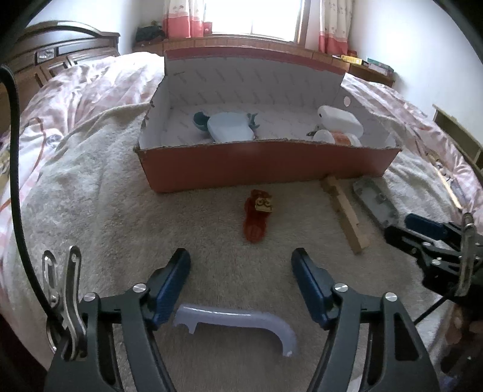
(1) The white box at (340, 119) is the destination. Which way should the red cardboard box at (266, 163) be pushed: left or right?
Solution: right
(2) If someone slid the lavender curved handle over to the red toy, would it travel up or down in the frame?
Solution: up
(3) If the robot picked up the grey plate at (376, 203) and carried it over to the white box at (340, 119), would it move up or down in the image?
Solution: up
